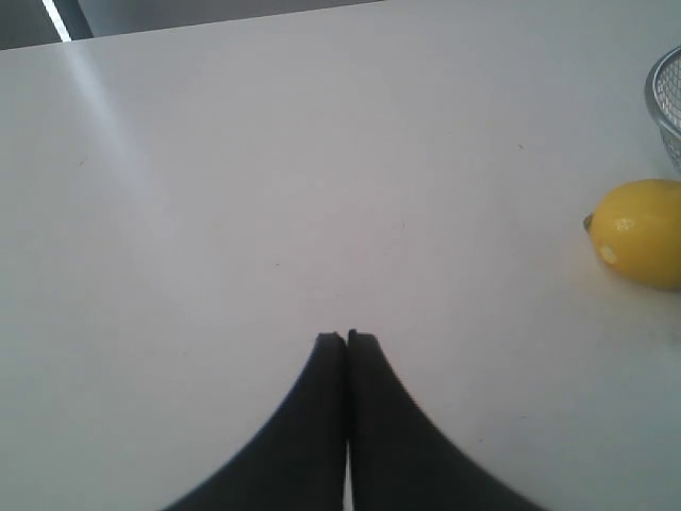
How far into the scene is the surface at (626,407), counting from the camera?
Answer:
~23.6 centimetres
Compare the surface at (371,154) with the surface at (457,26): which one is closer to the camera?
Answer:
The surface at (371,154)
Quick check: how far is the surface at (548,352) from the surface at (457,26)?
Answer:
~43.2 centimetres
